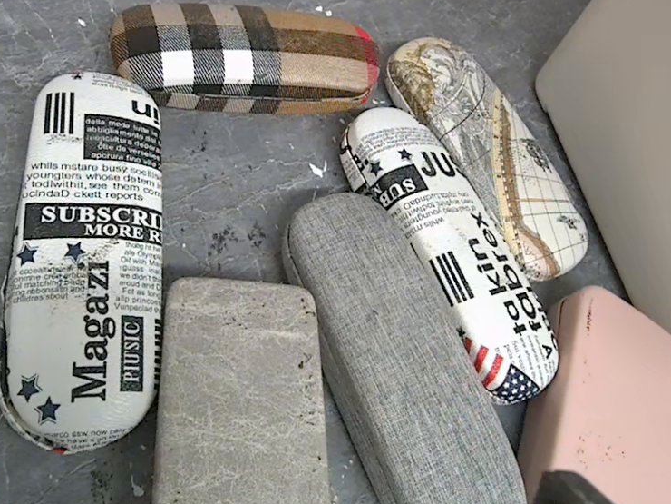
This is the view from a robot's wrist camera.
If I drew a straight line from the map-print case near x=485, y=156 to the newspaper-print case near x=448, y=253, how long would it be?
0.072 meters.

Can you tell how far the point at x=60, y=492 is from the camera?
0.235 meters.

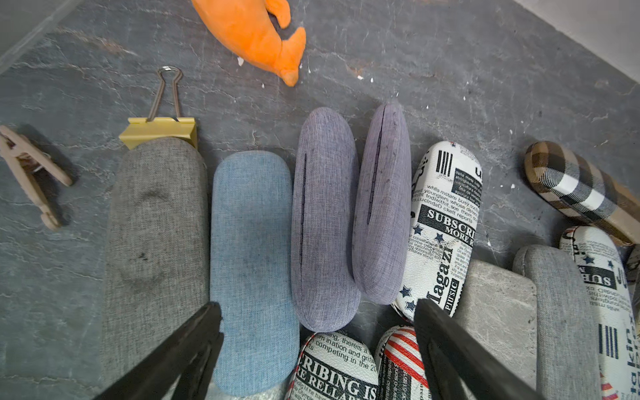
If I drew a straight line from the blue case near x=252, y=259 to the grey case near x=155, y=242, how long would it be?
0.065 meters.

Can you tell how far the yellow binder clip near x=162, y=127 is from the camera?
0.190 meters.

